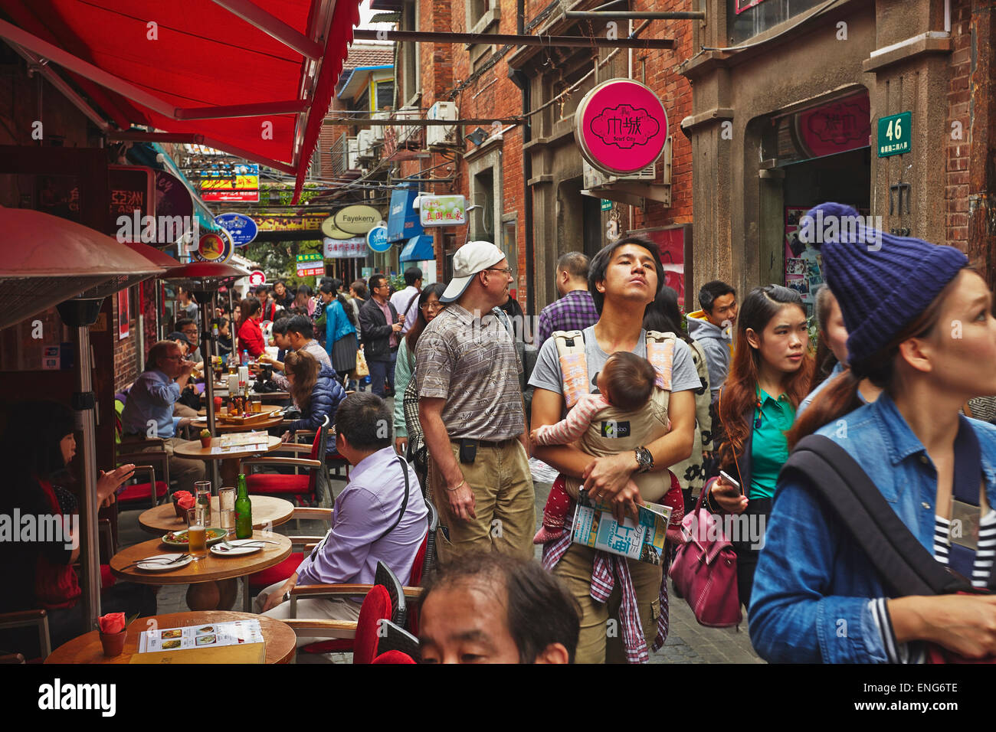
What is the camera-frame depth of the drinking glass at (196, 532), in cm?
458.2
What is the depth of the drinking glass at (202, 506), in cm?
480.1
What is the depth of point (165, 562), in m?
4.320
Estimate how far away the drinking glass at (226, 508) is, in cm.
494.1
